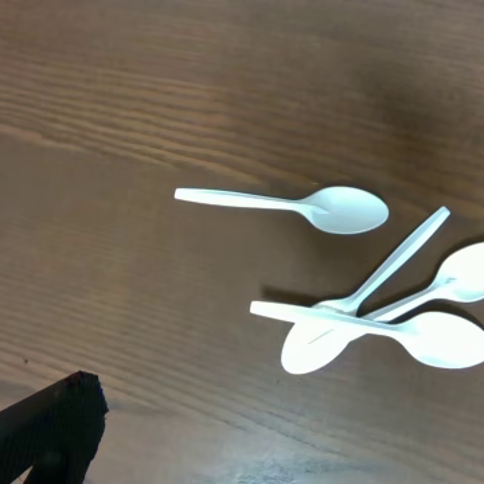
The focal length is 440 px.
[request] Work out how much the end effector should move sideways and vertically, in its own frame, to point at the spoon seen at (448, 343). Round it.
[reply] Go 10 centimetres to the right and 13 centimetres down.
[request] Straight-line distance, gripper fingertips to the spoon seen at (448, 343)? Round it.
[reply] Around 24 centimetres to the spoon seen at (448, 343).
